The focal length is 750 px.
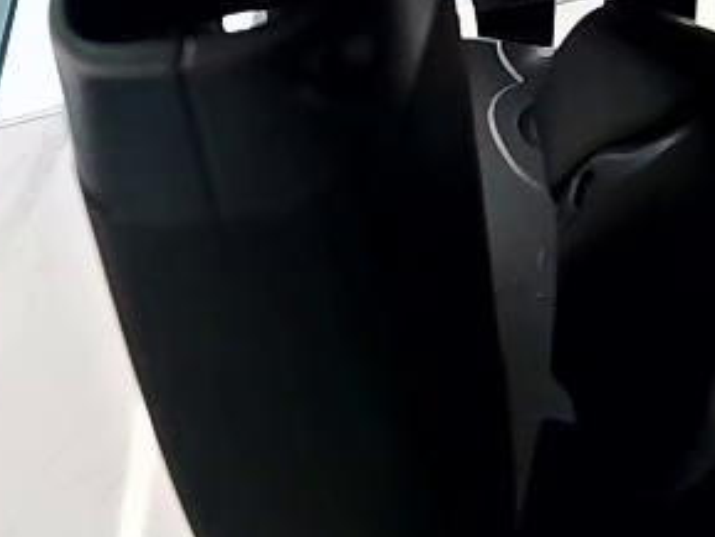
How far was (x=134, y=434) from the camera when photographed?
440mm

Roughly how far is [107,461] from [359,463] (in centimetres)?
42.1

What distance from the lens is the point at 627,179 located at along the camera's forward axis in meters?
0.083

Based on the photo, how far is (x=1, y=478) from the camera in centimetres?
46.1

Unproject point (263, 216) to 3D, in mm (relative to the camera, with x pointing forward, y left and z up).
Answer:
(48, 6, 3)

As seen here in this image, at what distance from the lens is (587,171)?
90 millimetres

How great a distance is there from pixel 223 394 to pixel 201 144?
2.0cm

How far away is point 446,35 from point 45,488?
0.464 meters

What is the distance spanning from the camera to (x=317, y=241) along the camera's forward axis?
49 mm

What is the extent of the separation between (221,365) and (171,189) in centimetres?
1.4

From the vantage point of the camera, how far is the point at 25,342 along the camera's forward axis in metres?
0.503

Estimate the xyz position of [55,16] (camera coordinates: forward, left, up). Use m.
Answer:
(0.049, 0.021, 0.017)

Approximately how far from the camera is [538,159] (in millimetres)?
112

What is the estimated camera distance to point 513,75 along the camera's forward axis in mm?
127

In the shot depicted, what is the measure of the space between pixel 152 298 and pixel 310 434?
0.051 feet

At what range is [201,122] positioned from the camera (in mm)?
46

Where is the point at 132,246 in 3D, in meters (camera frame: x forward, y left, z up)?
(0.052, 0.016, 0.002)
